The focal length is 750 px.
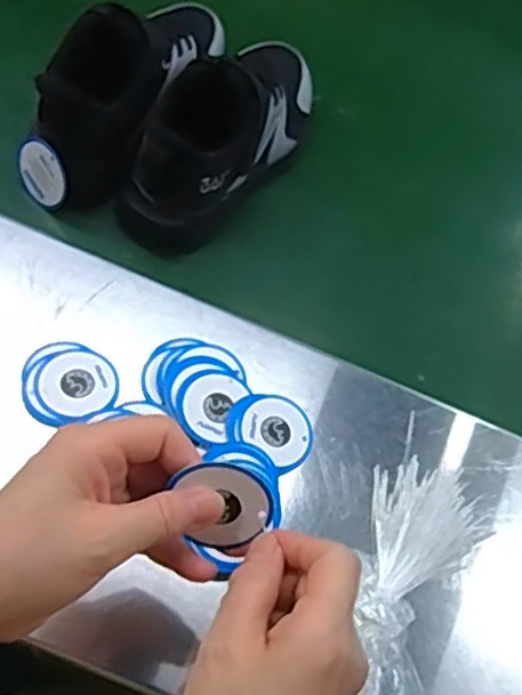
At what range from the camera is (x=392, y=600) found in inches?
16.20

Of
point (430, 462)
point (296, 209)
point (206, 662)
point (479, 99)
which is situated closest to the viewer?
point (206, 662)

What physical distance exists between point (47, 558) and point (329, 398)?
0.796 ft

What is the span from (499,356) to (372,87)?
0.283m

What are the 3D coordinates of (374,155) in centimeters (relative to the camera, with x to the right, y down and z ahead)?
(9.7, -16.5, 64.6)

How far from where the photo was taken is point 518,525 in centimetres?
46.3

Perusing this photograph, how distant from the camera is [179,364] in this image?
0.478 meters

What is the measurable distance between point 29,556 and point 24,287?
9.95 inches

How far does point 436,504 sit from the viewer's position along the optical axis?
459 millimetres

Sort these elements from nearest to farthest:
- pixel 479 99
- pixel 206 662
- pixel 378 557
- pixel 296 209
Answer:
pixel 206 662 < pixel 378 557 < pixel 296 209 < pixel 479 99

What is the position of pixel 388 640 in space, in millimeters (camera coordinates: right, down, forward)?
(70, 160, 399)

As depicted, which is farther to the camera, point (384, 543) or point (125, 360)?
point (125, 360)

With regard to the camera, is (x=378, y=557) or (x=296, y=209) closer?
(x=378, y=557)

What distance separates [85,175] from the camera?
0.554m

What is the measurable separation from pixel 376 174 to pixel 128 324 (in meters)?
0.263

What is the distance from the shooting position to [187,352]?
1.582ft

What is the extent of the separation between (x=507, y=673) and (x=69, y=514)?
27.9 cm

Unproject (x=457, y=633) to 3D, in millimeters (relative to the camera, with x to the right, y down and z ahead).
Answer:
(114, 167, 425)

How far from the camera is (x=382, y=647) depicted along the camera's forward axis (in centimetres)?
39.7

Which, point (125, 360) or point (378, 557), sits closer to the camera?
point (378, 557)

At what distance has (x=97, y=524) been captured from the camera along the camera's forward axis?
29.9 cm

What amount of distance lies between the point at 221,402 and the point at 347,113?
327 mm

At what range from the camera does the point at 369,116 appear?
670 mm
